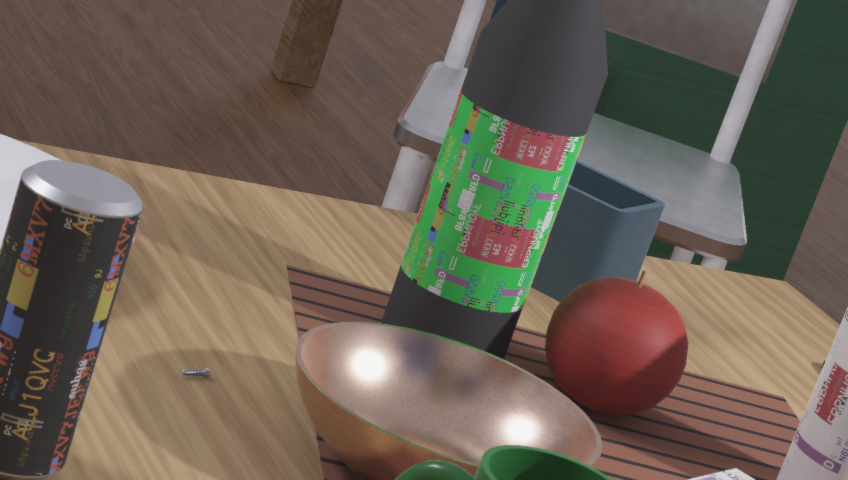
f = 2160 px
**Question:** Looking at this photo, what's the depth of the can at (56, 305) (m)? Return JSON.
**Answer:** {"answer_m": 0.91}

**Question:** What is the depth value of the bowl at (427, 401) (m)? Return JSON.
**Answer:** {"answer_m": 1.14}

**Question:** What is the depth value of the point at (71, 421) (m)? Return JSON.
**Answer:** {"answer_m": 0.95}

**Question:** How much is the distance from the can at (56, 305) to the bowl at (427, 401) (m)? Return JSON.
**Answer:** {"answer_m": 0.28}

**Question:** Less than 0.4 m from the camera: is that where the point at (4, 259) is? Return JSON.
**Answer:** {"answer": false}

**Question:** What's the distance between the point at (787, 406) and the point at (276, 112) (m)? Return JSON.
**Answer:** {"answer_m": 2.88}

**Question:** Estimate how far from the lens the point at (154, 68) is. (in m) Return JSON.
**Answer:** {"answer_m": 4.20}

